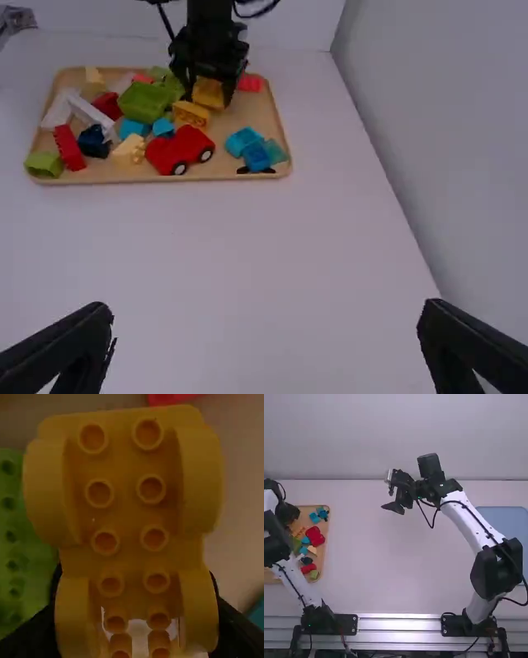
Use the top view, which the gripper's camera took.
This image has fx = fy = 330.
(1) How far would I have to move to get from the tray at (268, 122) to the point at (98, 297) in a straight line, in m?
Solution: 0.386 m.
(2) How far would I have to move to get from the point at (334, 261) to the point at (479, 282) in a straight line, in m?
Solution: 0.181 m.
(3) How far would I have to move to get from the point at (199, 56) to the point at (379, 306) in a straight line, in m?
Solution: 0.414 m.
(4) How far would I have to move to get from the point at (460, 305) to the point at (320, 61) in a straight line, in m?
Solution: 0.579 m.
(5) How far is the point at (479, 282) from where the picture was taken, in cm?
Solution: 40.5 cm.
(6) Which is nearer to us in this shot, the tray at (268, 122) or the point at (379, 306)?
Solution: The point at (379, 306).
